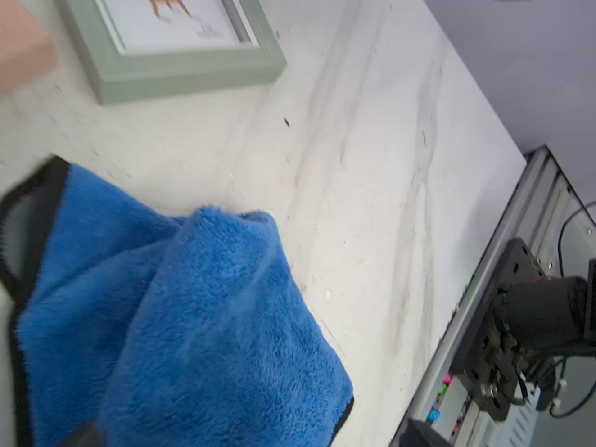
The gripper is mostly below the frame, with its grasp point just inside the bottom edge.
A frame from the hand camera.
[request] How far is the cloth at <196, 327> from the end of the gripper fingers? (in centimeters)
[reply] roughly 5 cm
